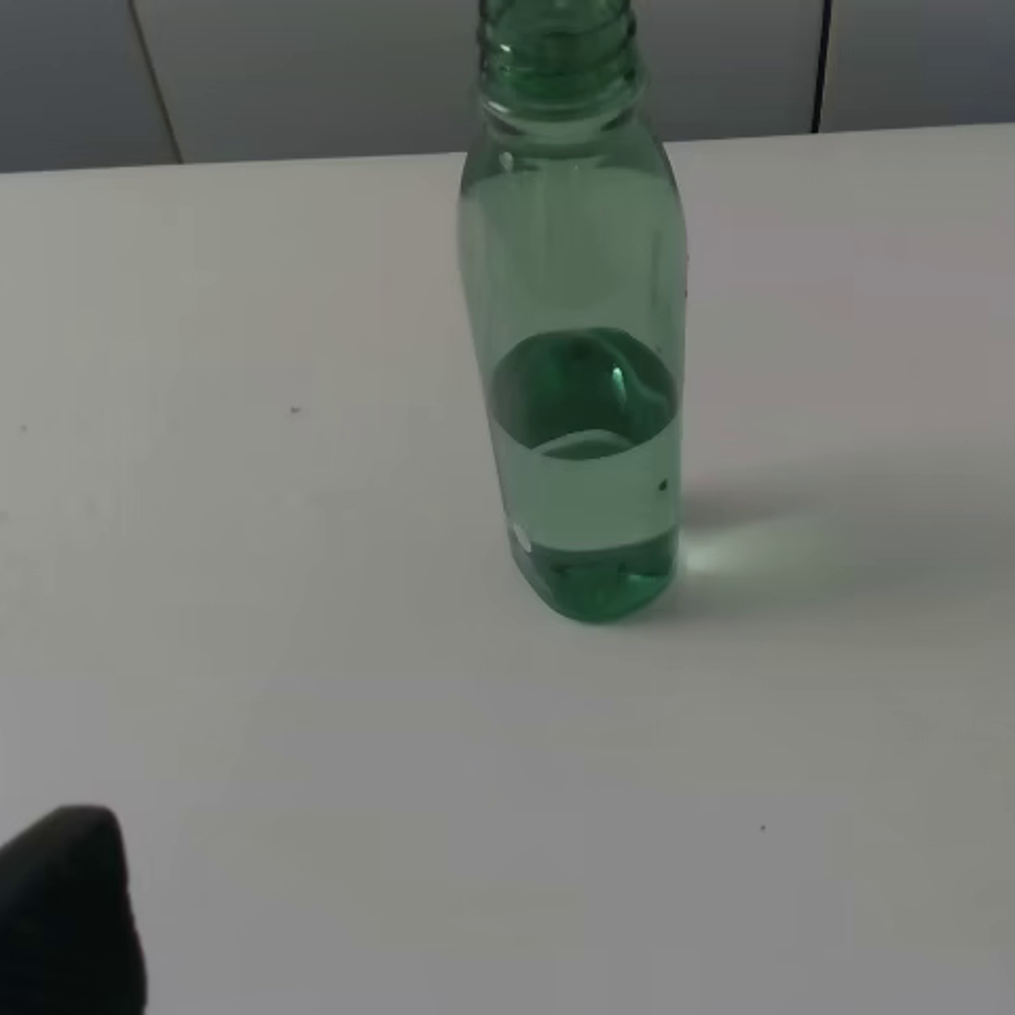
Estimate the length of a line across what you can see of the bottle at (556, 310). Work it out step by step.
Actual size ≈ 6.3 cm
Edge pixels: (470, 310), (684, 310)
Apparent size = 684 - 470 = 214 px
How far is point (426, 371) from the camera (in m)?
0.547
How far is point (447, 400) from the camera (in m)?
0.535
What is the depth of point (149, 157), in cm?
78.6
